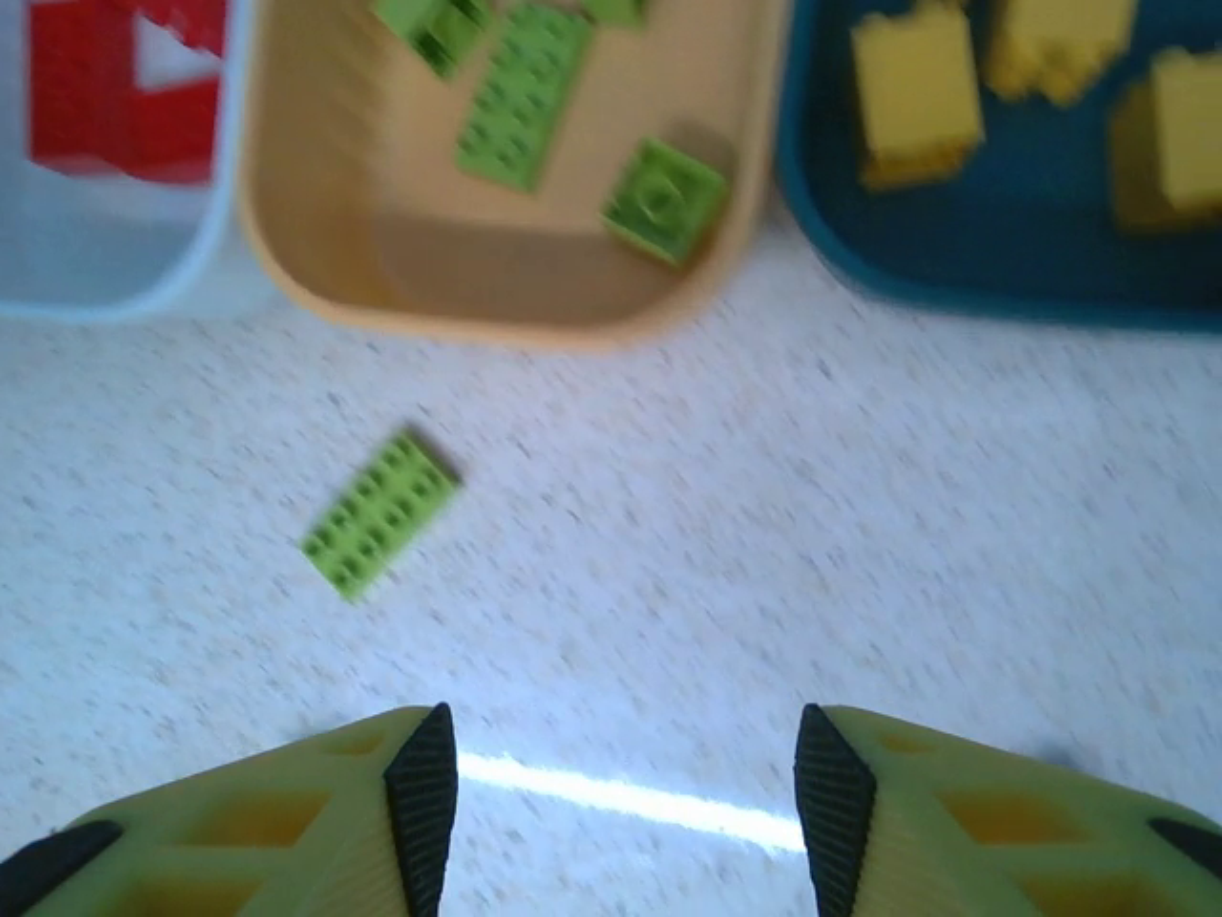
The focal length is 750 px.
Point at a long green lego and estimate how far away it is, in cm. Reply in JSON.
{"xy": [379, 512], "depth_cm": 28.5}
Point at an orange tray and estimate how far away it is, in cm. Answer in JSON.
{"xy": [365, 251], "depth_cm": 28.8}
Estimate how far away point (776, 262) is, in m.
0.266
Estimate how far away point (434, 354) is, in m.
0.291
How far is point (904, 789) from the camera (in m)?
0.067
